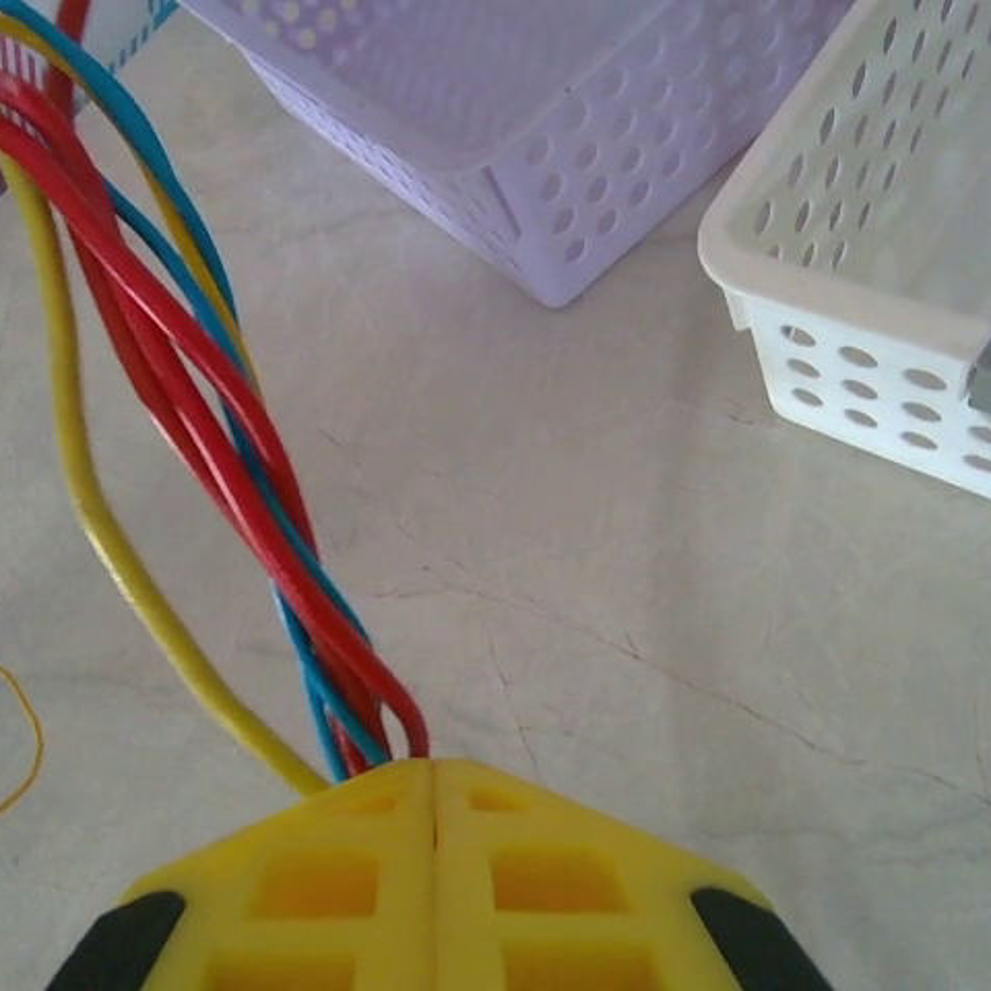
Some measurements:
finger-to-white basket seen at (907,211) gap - 25 cm.
